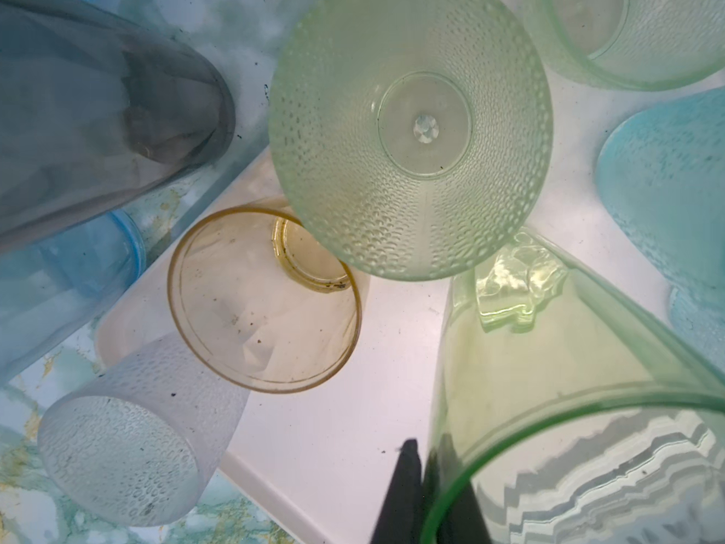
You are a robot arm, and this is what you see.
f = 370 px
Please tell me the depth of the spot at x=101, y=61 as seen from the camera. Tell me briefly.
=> Approximately 4.9 in.
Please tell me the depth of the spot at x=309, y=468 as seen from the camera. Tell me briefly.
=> Approximately 11.3 in.
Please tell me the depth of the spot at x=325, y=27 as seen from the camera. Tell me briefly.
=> Approximately 3.6 in.
